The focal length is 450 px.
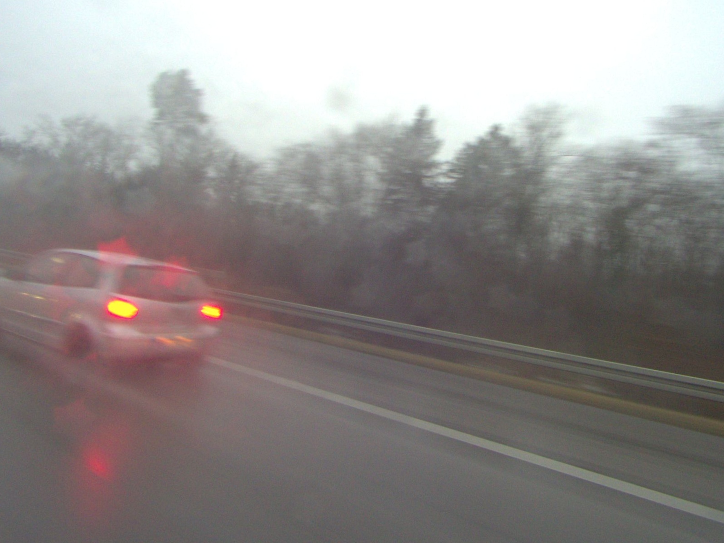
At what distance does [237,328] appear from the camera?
508 centimetres

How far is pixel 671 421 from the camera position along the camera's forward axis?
23.5ft

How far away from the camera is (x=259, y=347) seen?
17.5ft

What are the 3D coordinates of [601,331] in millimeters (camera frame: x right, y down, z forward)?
(6364, 1518, 11679)

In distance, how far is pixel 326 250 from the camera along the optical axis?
30.6 meters

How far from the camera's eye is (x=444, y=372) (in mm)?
9033

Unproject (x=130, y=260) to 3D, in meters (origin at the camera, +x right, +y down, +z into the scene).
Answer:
(-2.62, -0.12, 5.14)

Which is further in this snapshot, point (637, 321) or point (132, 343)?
point (637, 321)

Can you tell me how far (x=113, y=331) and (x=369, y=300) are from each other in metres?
11.3

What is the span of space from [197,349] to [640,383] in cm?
728

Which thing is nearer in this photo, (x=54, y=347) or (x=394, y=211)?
(x=54, y=347)

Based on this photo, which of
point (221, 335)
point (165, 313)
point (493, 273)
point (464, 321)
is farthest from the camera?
point (493, 273)

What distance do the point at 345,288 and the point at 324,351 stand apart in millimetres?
7374

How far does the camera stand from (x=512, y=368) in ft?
42.1

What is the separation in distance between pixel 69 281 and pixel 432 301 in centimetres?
1070

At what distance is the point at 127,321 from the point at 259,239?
37.2 meters

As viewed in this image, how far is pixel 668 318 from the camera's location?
1131 cm

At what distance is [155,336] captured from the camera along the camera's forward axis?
14.5 ft

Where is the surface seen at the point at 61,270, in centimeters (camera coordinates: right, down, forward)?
(-370, -1, 559)

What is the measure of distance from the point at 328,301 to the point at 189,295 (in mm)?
12626

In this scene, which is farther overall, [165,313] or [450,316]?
[450,316]

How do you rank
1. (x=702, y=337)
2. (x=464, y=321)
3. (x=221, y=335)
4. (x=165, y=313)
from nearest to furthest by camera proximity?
(x=165, y=313) → (x=221, y=335) → (x=702, y=337) → (x=464, y=321)

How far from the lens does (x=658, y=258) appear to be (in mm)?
33543
